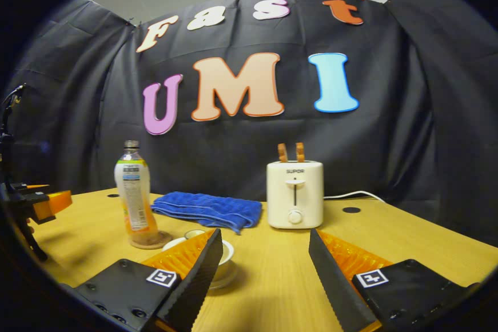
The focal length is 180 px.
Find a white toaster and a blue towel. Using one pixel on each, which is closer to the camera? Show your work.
White toaster: at (293, 176), depth ≈ 38.5 cm
Blue towel: at (216, 212), depth ≈ 44.1 cm
Depths: 38.5 < 44.1
Answer: white toaster
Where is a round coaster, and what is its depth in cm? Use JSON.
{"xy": [163, 238], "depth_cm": 29.4}
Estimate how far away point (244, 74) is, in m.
0.69
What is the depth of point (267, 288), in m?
0.18
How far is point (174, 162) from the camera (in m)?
0.78
